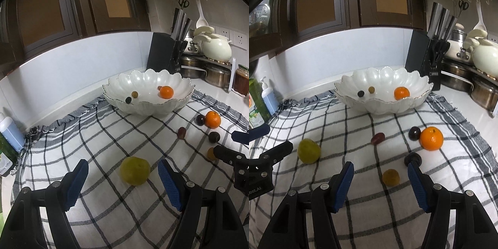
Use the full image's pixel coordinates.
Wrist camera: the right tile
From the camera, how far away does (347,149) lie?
0.739ft

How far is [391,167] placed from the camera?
0.185 meters

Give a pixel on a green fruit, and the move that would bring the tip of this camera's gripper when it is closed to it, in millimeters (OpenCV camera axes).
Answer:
[308, 150], offset (-124, 0, 56)

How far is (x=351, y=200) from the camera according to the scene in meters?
0.147

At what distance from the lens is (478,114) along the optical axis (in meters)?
0.276

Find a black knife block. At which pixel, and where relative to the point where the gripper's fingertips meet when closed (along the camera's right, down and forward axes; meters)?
[425, 63], offset (0.159, -0.254, 0.206)

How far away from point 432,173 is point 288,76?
0.579m

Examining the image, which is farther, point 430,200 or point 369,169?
point 369,169

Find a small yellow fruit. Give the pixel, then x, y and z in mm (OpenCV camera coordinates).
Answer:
(391,177), at (24, 74, 153)

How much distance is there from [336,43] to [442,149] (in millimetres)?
490

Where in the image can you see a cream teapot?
(490, 59)

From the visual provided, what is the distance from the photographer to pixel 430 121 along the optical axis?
264mm

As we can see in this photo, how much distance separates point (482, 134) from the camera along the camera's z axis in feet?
0.685

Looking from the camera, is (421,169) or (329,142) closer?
(421,169)

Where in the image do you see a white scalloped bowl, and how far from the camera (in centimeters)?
(415,103), 25.1 centimeters

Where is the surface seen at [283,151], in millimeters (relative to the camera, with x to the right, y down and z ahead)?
(-115, 32, 116)

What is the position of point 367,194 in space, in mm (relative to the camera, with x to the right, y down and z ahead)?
(-10, 103, 153)

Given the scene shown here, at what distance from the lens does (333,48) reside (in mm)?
375

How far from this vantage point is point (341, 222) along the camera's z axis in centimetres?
12.0

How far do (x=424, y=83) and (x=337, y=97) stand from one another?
0.254 meters

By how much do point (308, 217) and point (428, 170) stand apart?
213 millimetres

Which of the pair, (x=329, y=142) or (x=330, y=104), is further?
(x=330, y=104)

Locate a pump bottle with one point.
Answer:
(269, 97)
